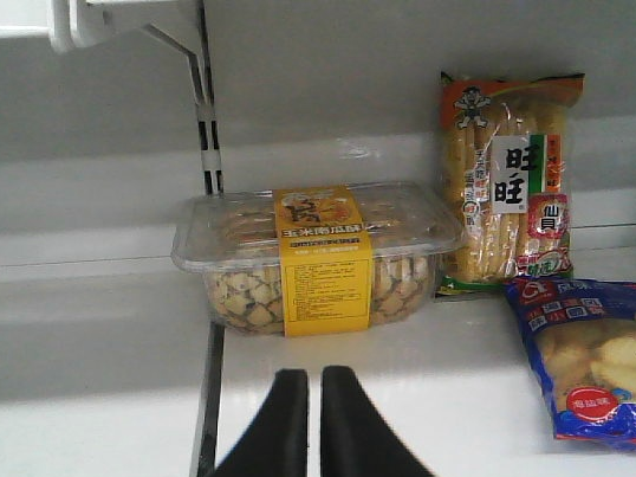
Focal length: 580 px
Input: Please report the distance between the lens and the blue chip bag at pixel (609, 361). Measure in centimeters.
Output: About 40.5 centimeters from the camera.
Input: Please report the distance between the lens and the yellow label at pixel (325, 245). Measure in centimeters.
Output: About 45.9 centimeters from the camera.
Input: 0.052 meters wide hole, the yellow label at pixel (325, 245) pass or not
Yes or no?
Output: no
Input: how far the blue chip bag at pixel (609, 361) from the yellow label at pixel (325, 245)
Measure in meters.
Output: I'd say 0.218 meters.
